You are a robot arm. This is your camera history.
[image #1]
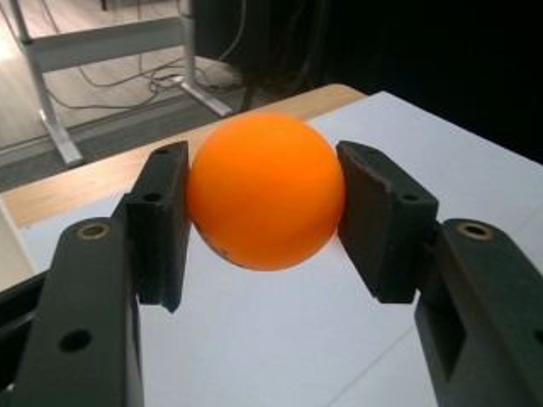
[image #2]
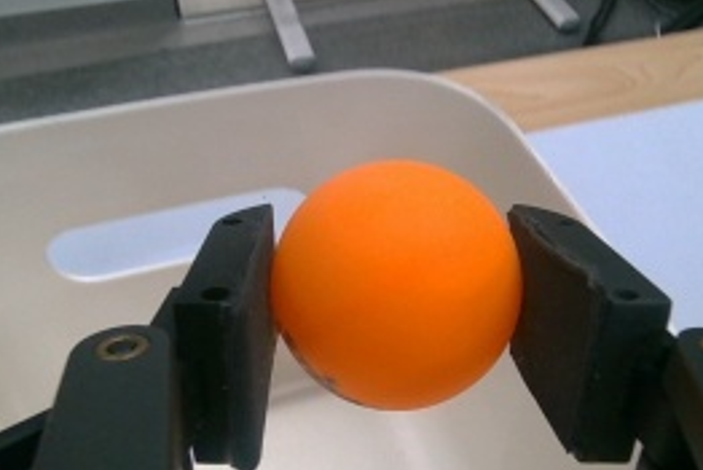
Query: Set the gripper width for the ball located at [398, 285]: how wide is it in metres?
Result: That'd be about 0.045 meters.
